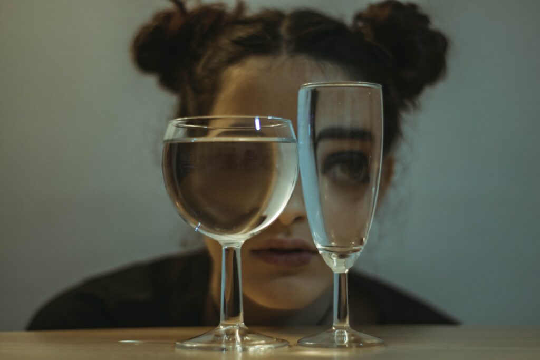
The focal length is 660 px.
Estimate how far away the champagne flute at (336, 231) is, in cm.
61.6
